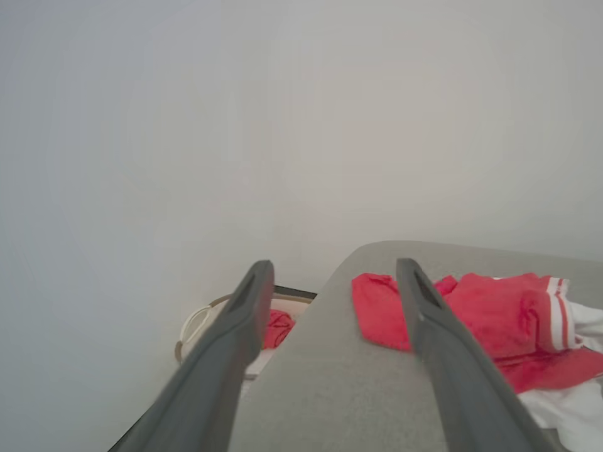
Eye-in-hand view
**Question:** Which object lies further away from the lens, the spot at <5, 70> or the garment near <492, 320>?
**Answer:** the spot at <5, 70>

